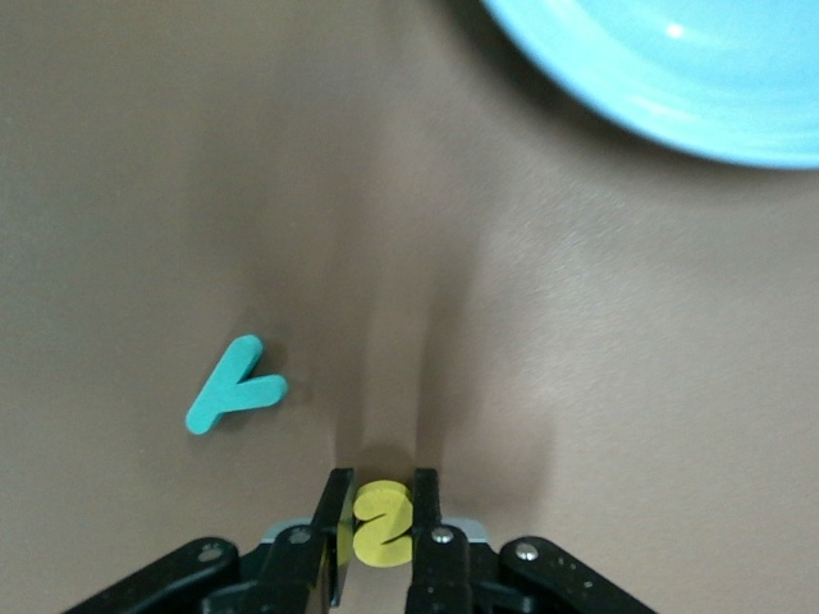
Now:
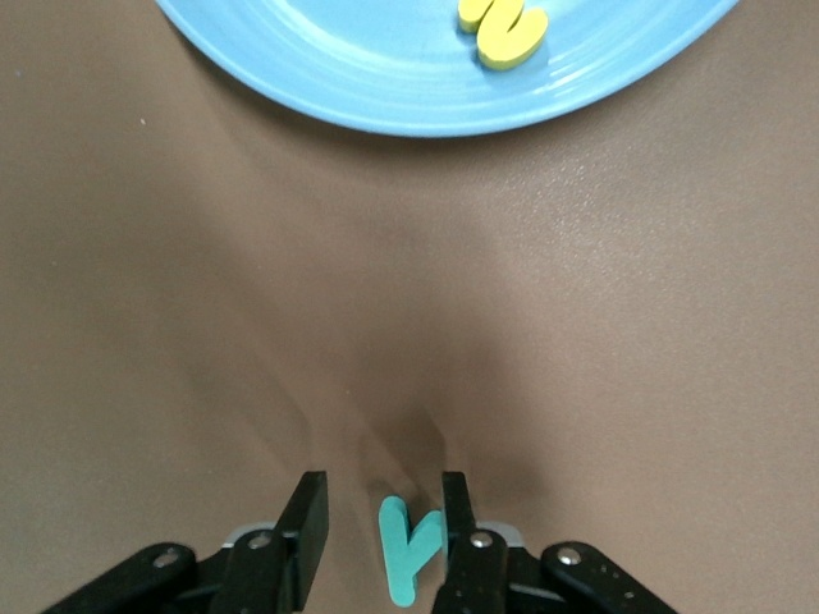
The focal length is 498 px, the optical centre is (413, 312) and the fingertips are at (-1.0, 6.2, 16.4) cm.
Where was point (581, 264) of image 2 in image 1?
[559, 277]
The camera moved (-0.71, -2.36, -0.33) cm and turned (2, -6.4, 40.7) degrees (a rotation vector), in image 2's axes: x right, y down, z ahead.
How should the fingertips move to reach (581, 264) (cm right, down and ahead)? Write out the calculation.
Same point in image 1: (559, 277)
Lens distortion: small
With the camera's turn undone = (559, 277) rotated by (-2, 6.4, -40.7) degrees = (561, 184)
Disparity in y = 184 - 264 = -80 px
Pixels from centre = 184 - 312 = -128 px
Depth = (focal length × move down - pixels from centre × move ahead) / disparity = (498 × (-2.36) - (-128) × (-0.33)) / (-80) = (-1175.28 - 42.24) / (-80) = -1217.52 / (-80) = 15.2 cm
Right of the camera = (x - centre x) × depth / focal length = (581 - 413) × 15.2 / 498 = 5.1 cm
Down from the camera = (y - centre y) × depth / focal length = (264 - 312) × 15.2 / 498 = -1.5 cm
From the fingertips = (right, down, depth) - fingertips = (5.1, -1.5, 15.2) - (-1.0, 6.2, 16.4) = (6.1, -7.7, -1.2) cm
Would the fingertips close on that exact spot? no
